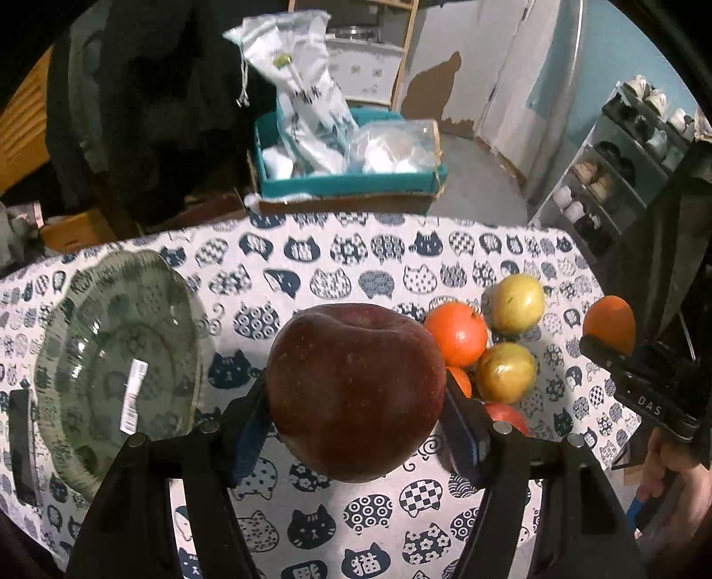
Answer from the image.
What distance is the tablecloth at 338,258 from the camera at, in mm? Estimated at 293mm.
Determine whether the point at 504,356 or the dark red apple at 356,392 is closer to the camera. It looks like the dark red apple at 356,392 is nearer.
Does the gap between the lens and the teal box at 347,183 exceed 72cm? No
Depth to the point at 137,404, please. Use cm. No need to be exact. Maybe 18cm.
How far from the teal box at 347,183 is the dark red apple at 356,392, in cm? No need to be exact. About 41cm apart.
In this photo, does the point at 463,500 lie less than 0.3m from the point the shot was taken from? Yes
